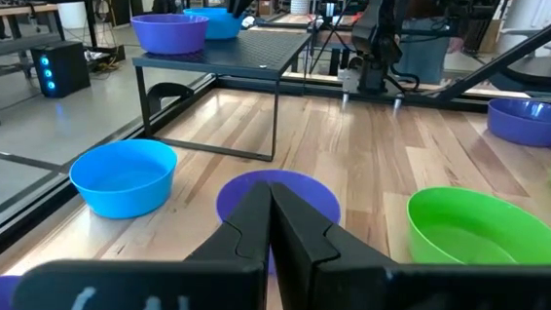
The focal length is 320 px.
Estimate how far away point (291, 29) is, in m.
1.661
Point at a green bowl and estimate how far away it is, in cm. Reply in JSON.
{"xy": [470, 229], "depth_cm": 31.7}
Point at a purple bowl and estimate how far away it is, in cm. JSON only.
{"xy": [169, 33], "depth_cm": 43.6}
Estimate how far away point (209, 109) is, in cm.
61.4
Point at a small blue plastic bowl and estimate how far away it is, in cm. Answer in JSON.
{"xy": [122, 174], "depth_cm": 40.4}
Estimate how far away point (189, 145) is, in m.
0.485
